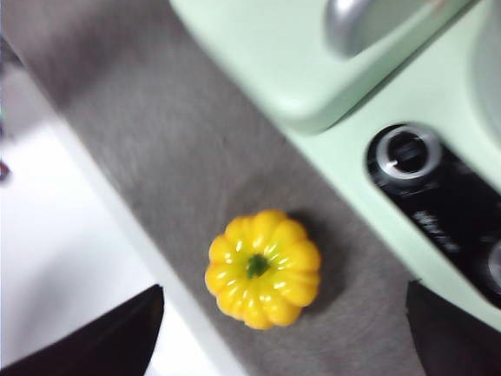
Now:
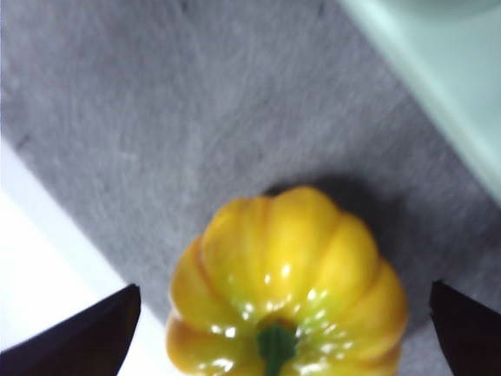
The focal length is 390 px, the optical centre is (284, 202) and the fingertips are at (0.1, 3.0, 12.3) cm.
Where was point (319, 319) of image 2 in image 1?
[273, 253]
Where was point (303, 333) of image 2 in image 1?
[266, 259]
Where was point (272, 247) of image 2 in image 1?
[254, 228]
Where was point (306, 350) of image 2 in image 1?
[267, 268]
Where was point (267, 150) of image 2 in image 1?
[260, 201]
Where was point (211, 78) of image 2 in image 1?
[234, 171]
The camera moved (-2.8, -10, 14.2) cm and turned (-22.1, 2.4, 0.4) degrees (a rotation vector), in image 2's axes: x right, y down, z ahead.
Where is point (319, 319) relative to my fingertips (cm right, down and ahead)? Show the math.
Match in image 1: (273, 253)
Lens distortion: small
Corrected for the turn = (273, 253) rotated by (22.1, -2.4, -0.4) degrees = (256, 100)
Shift in y = 100 - 319 = -219 px
Pixels from centre = 100 - 202 = -102 px
Depth = (focal length * move down - pixels from centre * move ahead) / shift = (390 * (-10) - (-102) * 14.2) / (-219) = (-3900 - (-1448.4)) / (-219) = -2451.6 / (-219) = 11.2 cm
Right of the camera = (x - centre x) * depth / focal length = (319 - 284) * 11.2 / 390 = 1.0 cm
Down from the camera = (y - centre y) * depth / focal length = (319 - 202) * 11.2 / 390 = 3.4 cm
Offset = (right, down, depth) - fingertips = (1.0, 3.4, 11.2) - (0.1, 3.0, 12.3) = (0.9, 0.4, -1.1) cm
Between the fingers? yes
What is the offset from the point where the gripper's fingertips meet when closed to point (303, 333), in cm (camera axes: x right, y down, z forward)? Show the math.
Match in image 1: (266, 259)
Lens distortion: small
Corrected for the turn = (266, 259) rotated by (22.1, -2.4, -0.4) degrees = (249, 106)
Shift in y = 106 - 333 = -227 px
Pixels from centre = 106 - 202 = -96 px
Depth = (focal length * move down - pixels from centre * move ahead) / shift = (390 * (-10) - (-96) * 14.2) / (-227) = (-3900 - (-1363.2)) / (-227) = -2536.8 / (-227) = 11.2 cm
Right of the camera = (x - centre x) * depth / focal length = (303 - 284) * 11.2 / 390 = 0.5 cm
Down from the camera = (y - centre y) * depth / focal length = (333 - 202) * 11.2 / 390 = 3.8 cm
Offset = (right, down, depth) - fingertips = (0.5, 3.8, 11.2) - (0.1, 3.0, 12.3) = (0.4, 0.8, -1.1) cm
Between the fingers? yes
